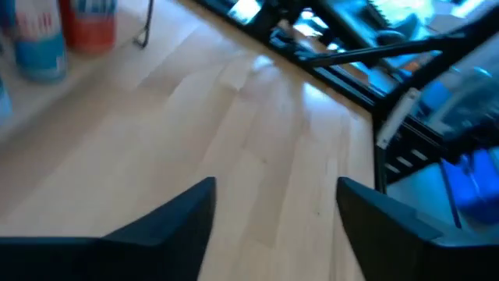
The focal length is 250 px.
Would you say the gripper sits to the left of the shelf board at (33, 96)?
a: No
b: Yes
Answer: a
To line up with the red can at (89, 15), should the gripper sidestep left or right?
a: left
b: right
Answer: a
Which vertical direction in the frame gets the shelf board at (33, 96) over to the red can at (89, 15)?
a: down
b: up
Answer: b
